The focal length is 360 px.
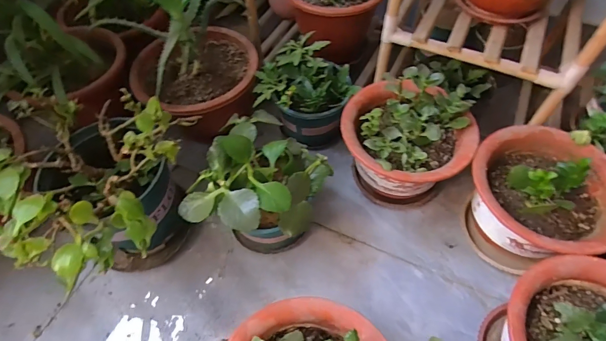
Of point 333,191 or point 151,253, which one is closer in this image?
point 151,253

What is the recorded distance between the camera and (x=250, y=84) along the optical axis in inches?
24.46

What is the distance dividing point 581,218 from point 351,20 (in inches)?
20.71

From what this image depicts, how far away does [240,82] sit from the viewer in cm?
62.4

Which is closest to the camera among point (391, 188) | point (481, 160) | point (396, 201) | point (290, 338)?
point (290, 338)

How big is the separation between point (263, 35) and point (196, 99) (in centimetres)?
29.6

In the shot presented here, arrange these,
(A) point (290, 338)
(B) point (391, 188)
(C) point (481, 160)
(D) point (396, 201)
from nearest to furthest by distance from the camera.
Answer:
(A) point (290, 338) < (C) point (481, 160) < (B) point (391, 188) < (D) point (396, 201)

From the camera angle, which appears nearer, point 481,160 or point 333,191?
point 481,160

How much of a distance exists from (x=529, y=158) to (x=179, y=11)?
1.921ft

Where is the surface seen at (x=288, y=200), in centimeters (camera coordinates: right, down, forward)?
(-1.6, 3.5, 41.5)

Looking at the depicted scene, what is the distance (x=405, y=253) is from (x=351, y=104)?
25.5 cm

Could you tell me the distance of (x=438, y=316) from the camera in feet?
1.707

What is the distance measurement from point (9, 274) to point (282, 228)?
18.14 inches

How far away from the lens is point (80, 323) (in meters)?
0.533

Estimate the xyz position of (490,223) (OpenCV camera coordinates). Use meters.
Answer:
(0.275, 0.078, 0.525)

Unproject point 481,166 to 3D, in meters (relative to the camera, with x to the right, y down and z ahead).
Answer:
(0.247, -0.006, 0.497)

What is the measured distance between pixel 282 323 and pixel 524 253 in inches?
13.92

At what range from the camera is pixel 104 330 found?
0.527 metres

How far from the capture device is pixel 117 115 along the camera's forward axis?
535 millimetres

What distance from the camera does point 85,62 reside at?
531 millimetres

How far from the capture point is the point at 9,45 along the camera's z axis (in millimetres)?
475

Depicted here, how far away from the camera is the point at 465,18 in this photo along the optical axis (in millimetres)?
569
